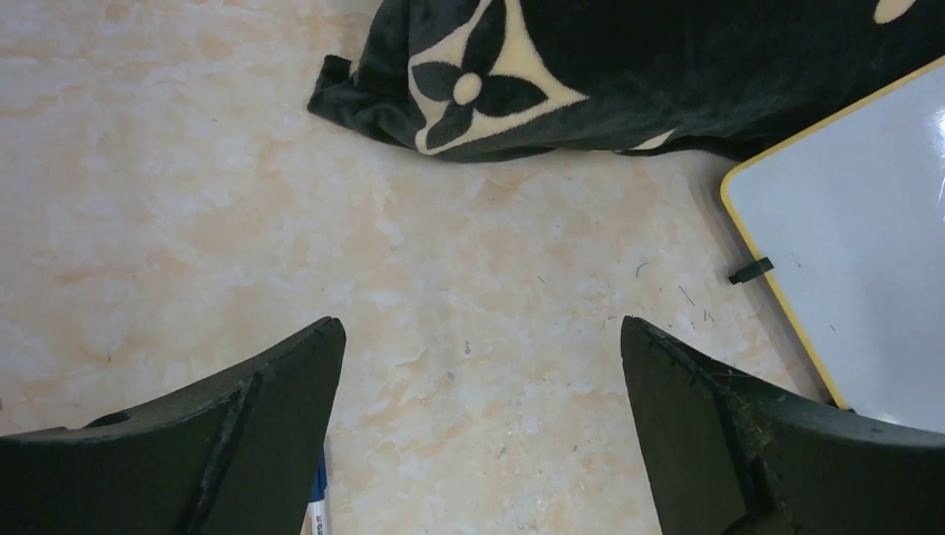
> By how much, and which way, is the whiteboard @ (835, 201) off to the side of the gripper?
right by 12.6 inches
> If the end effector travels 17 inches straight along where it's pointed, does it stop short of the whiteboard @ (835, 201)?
no
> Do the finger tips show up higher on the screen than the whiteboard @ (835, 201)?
no
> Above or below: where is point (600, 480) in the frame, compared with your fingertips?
below
